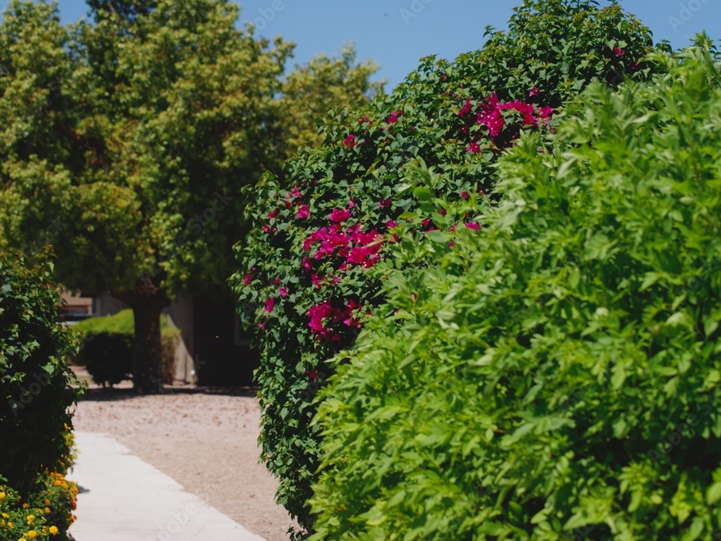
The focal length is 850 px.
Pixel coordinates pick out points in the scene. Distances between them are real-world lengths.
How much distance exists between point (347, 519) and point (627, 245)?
158 cm

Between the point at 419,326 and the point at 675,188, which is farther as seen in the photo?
the point at 419,326

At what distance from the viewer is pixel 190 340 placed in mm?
24233

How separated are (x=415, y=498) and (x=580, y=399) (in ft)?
2.06

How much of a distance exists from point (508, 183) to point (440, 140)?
2.54 m

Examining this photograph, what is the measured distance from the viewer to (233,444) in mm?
12591

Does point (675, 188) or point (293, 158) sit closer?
point (675, 188)

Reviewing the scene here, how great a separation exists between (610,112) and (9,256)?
452 cm

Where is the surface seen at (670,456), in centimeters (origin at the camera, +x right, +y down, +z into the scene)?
(92, 55, 251)

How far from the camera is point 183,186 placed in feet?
59.5

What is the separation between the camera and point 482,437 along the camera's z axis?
265 cm

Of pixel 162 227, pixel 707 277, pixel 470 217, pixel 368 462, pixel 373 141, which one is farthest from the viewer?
pixel 162 227

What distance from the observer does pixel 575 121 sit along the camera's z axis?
10.1 ft

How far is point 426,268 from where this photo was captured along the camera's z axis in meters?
3.71

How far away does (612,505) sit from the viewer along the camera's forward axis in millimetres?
2492

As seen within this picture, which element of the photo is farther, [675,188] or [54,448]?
[54,448]

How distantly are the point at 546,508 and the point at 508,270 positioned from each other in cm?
76

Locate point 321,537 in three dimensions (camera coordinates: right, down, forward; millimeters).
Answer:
(-158, 1078, 3432)

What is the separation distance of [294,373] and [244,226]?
13820mm

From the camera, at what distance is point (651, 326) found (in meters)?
2.42

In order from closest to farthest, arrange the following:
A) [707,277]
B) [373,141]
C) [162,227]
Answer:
[707,277], [373,141], [162,227]

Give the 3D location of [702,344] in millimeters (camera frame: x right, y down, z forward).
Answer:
(952, 207, 2364)

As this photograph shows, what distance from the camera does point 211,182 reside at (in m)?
18.4
